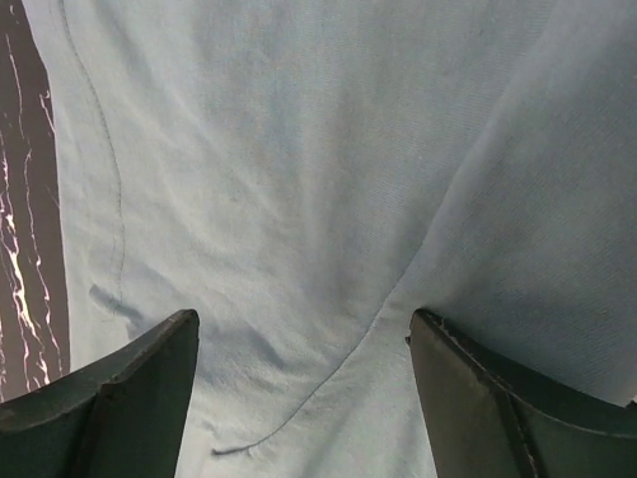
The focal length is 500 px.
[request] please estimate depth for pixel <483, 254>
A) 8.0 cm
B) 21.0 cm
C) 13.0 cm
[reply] C
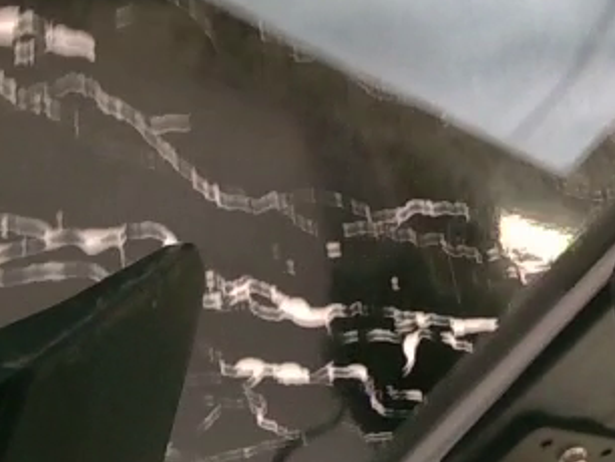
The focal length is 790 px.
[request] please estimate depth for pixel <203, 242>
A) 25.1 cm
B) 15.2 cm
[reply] A
